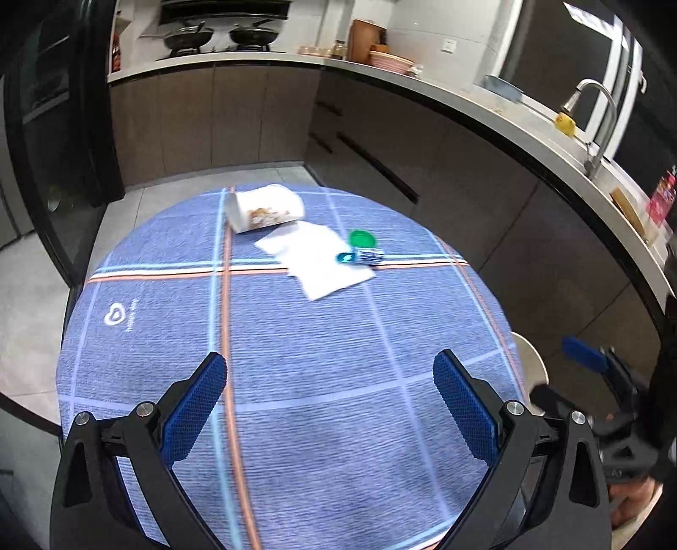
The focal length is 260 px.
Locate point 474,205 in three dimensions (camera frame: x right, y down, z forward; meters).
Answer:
(0.419, -0.230, 0.658)

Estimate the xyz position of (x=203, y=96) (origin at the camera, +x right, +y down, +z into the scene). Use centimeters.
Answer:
(-70.9, -102.8, 101.8)

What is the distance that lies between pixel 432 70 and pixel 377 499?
182.9cm

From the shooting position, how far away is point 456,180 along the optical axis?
27.18 inches

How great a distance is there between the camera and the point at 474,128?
1.871 feet

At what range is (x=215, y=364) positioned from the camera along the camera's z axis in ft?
0.32

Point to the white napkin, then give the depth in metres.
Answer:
[322, 262], 0.307 metres

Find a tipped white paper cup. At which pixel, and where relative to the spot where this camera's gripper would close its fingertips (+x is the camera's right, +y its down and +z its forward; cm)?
(265,214), offset (-8.1, -11.8, 16.8)

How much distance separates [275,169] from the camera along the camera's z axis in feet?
5.22

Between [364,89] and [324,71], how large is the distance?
1.571ft

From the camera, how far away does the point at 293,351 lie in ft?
0.76

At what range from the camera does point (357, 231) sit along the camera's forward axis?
35.9 cm

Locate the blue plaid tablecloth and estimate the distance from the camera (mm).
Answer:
[296, 381], 212 mm

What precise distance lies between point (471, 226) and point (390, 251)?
0.49 metres

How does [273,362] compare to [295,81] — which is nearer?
[273,362]

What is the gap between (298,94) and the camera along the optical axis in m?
1.25

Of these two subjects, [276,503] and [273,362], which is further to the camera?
[273,362]

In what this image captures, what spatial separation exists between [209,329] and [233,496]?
15.3 cm

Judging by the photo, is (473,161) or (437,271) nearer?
(437,271)

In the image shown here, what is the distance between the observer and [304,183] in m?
1.54
